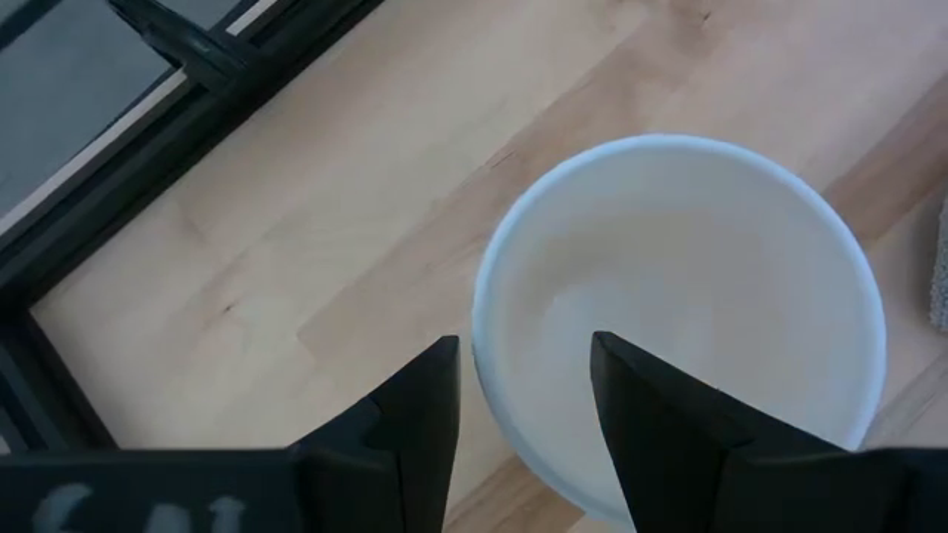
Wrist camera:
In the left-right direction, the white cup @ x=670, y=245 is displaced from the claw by 4.4cm right.
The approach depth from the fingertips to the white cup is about 3.3cm.
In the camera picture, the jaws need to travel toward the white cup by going up.
